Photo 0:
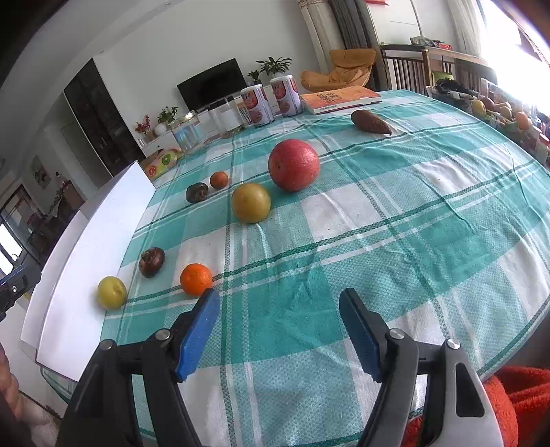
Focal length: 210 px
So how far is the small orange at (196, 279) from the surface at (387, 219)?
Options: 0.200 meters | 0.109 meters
0.200 meters

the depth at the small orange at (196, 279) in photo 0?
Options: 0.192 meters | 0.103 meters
0.192 meters

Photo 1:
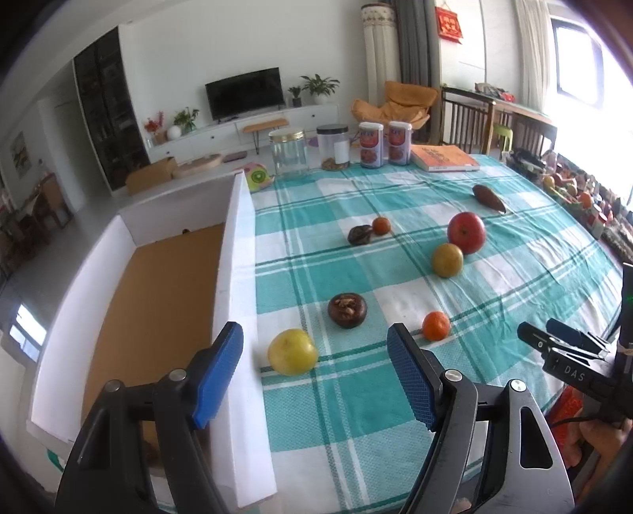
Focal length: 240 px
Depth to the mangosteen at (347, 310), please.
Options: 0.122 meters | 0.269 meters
0.269 meters

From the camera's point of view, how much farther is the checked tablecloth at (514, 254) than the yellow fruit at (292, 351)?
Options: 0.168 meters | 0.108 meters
0.108 meters

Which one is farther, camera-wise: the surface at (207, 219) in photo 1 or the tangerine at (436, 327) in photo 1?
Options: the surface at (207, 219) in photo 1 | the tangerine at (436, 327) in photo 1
the surface at (207, 219) in photo 1

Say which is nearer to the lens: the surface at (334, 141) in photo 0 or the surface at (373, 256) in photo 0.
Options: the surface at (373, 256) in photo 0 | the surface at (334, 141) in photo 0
the surface at (373, 256) in photo 0

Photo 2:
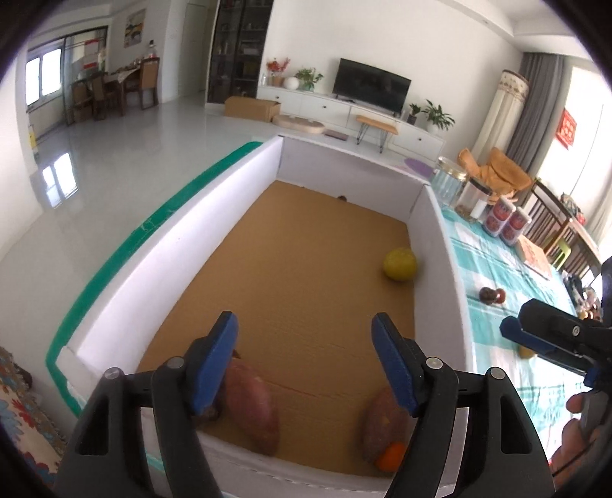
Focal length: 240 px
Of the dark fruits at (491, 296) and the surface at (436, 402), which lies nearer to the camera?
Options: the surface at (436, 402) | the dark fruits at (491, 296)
the surface at (436, 402)

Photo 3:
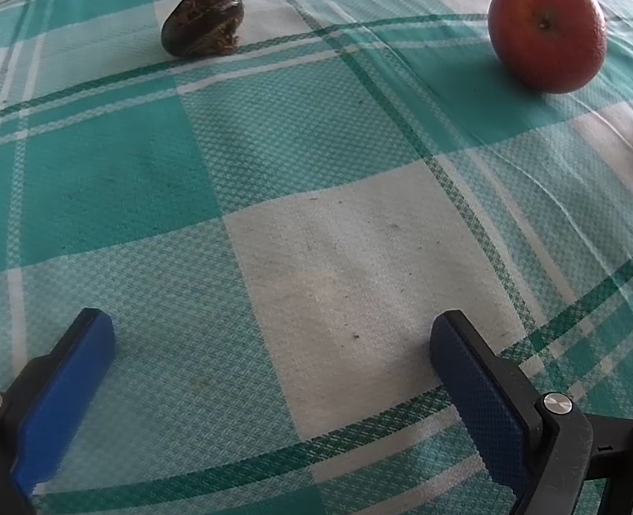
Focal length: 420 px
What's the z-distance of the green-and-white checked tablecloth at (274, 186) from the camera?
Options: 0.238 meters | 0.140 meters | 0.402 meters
0.140 meters

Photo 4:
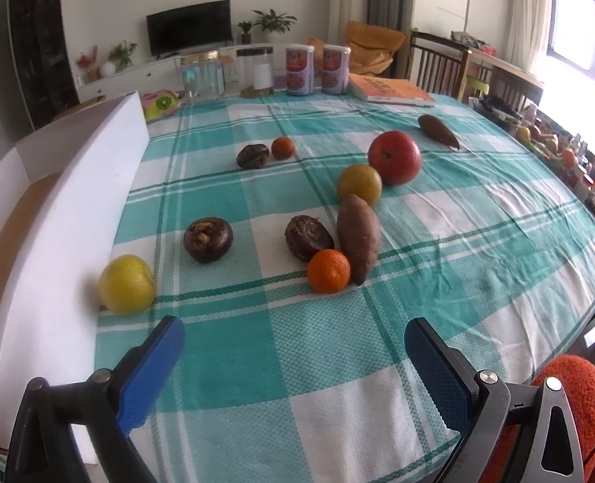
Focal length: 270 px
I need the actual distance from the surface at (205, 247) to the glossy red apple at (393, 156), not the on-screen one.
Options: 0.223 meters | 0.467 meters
0.223 meters

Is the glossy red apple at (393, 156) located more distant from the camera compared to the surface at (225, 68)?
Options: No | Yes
No

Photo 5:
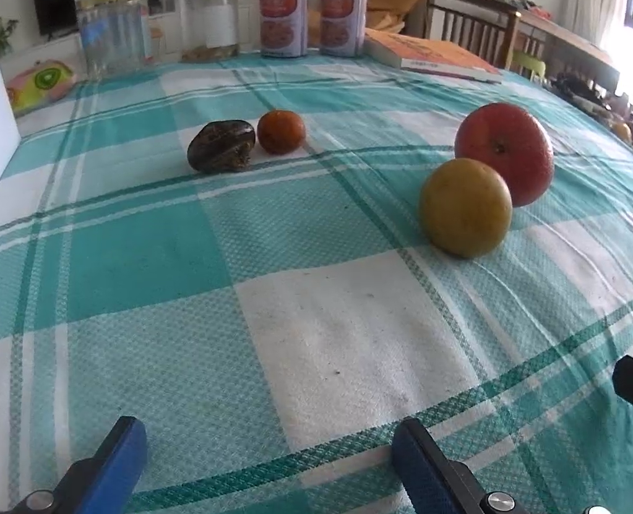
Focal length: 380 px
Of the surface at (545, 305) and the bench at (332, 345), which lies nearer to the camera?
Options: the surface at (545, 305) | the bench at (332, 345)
the bench at (332, 345)

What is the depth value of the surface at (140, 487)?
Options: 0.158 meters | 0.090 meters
0.090 meters

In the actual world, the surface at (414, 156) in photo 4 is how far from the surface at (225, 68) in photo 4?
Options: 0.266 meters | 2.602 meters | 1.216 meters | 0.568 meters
2.602 meters

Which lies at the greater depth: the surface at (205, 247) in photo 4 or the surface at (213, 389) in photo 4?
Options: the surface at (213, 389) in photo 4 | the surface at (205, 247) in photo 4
the surface at (205, 247) in photo 4

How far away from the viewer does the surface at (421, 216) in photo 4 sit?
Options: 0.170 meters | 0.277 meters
0.277 meters

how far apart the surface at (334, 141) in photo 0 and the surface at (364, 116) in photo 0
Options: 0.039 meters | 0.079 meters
0.079 meters

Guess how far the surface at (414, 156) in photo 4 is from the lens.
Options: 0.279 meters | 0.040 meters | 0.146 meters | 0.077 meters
0.279 meters

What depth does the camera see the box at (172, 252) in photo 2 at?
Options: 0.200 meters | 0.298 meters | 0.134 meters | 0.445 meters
0.200 meters

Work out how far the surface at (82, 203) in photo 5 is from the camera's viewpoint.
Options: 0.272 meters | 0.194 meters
0.194 meters

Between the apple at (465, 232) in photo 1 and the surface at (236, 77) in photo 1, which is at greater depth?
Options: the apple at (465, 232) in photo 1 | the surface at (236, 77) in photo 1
the surface at (236, 77) in photo 1

